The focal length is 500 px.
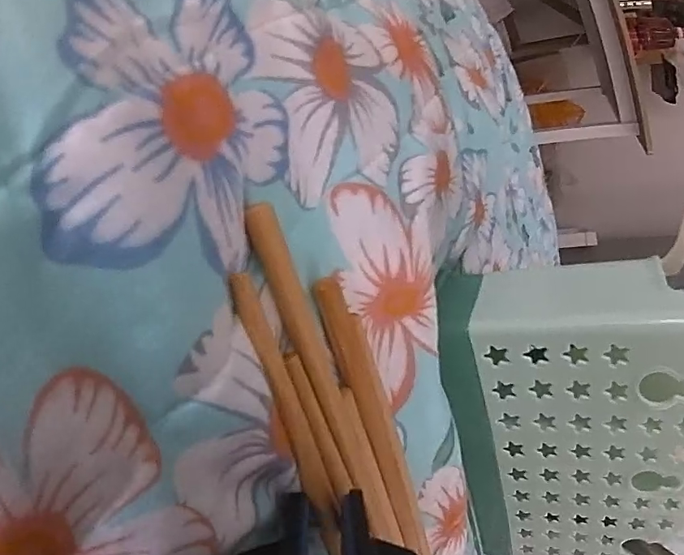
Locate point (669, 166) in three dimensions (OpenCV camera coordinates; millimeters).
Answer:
(1521, -612, 1950)

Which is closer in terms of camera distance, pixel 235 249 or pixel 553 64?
pixel 235 249

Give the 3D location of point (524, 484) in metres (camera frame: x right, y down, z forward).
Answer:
(0.093, 0.099, 0.221)

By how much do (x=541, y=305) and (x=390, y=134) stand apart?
0.09 metres

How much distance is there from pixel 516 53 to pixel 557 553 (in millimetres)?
1776

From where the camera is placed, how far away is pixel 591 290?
7.22 inches

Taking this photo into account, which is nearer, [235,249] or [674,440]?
[235,249]

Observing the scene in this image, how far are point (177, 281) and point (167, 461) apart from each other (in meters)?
0.03

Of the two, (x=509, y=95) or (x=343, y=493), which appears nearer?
(x=343, y=493)

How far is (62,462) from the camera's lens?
60 mm

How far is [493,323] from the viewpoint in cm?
18.9

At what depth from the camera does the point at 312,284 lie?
12.1cm

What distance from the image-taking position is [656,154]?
195.1 centimetres

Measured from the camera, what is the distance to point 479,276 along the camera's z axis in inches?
8.76

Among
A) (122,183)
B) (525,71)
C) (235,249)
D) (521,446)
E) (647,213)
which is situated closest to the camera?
(122,183)

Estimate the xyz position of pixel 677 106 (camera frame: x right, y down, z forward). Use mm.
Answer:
(1485, -865, 1786)

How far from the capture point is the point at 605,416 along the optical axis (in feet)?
0.60

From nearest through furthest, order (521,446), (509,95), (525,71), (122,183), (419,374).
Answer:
1. (122,183)
2. (419,374)
3. (521,446)
4. (509,95)
5. (525,71)

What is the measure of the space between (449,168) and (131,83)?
5.71 inches

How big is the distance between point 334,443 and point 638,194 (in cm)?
248.4

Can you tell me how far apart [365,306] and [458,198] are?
0.10 metres

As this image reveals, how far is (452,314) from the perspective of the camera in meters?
0.20

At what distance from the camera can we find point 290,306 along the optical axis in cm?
10.6
